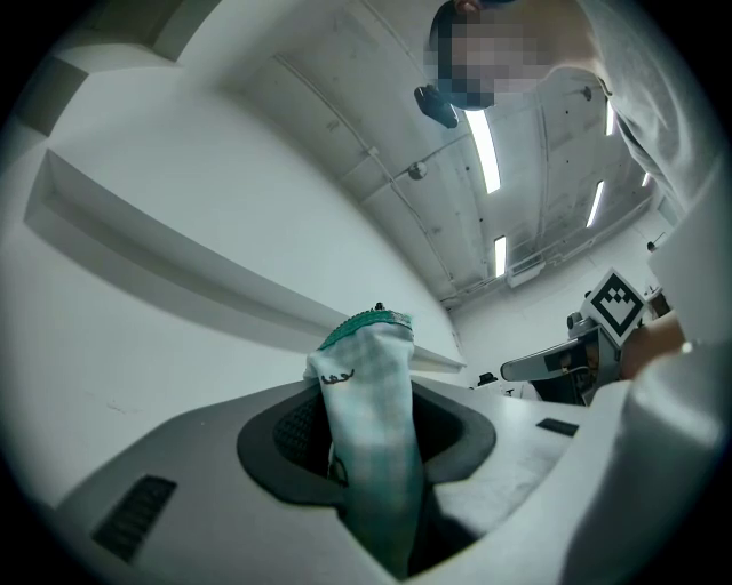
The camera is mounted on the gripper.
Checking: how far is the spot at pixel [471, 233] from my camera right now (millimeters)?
It's about 2834 mm away.

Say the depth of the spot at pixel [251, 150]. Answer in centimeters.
Somewhere near 65.9 cm.

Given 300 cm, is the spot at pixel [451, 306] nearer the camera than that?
no

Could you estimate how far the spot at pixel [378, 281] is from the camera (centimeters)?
123.7 cm or so.

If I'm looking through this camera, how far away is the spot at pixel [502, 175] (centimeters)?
The spot at pixel [502, 175] sits about 200.6 cm away.

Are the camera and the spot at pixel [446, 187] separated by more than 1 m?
yes

